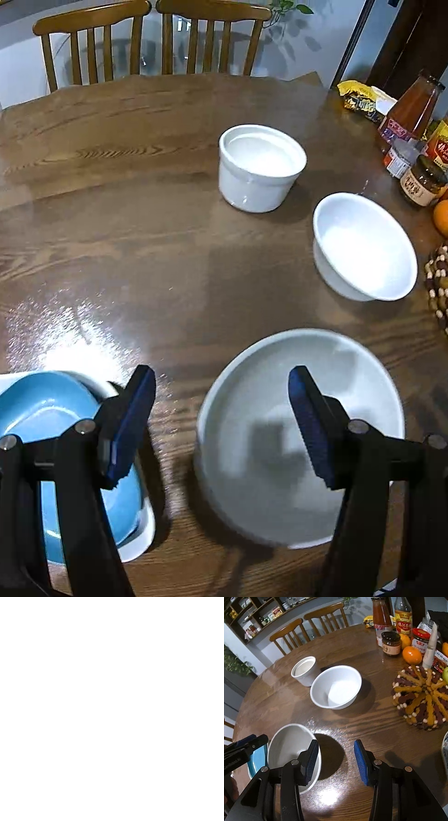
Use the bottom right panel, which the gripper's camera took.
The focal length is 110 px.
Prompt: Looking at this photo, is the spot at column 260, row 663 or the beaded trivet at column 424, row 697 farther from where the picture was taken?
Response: spot at column 260, row 663

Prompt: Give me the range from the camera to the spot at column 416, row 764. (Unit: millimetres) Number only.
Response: 137

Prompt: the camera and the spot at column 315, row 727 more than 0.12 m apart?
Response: Yes.

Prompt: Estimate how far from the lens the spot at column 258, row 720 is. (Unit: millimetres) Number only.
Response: 353

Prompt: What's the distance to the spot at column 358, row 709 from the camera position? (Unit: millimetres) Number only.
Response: 231

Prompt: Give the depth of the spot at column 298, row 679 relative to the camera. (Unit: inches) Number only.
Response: 10.9

